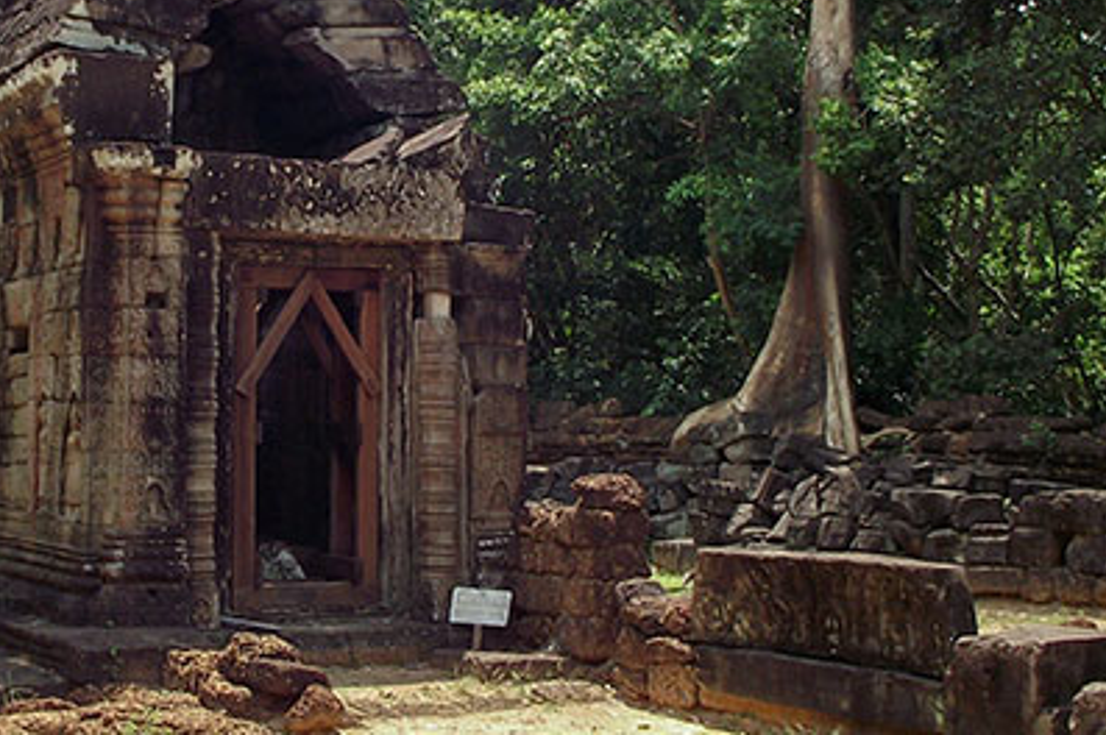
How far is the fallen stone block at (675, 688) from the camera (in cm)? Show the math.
Edge pixels: (645, 688), (698, 688)
Real size ≈ 28.5 cm
Size in the image = 698 - 645 = 53 px
Focal length ≈ 1730 px
Distance = focal length * real size / size in the image = 1730 * 28.5 / 53 = 930.3 cm
